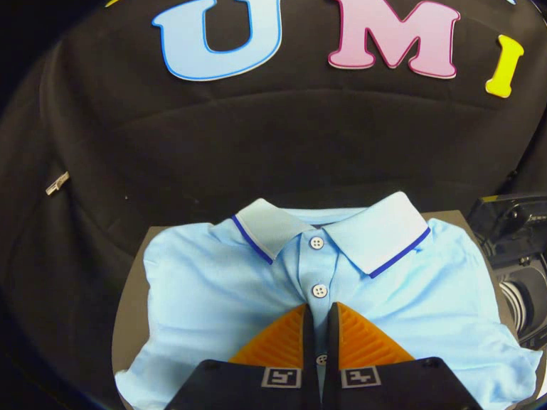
[request] Find the depth of the spot at (320,175). [m] Number only.
[reply] 0.768
[request] Distance between the spot at (491,219) and the spot at (277,76) please
[m] Number only.
[reply] 0.633
[request] How far is it from the spot at (465,107) over to the spot at (195,86)? [m] Number only.
[reply] 0.838
[request] What's the range from the camera to the spot at (195,86)? [m] Number only.
[reply] 0.562
[request] How much larger is the depth of the spot at (277,76) than that of the spot at (491,219)? [m] Number only.
[reply] 0.246
[request] The spot at (239,96) or the spot at (272,176), which one's closer?
[reply] spot at (239,96)
[request] What distance is the spot at (465,107) from the camera at? [m] Number only.
[reply] 0.499
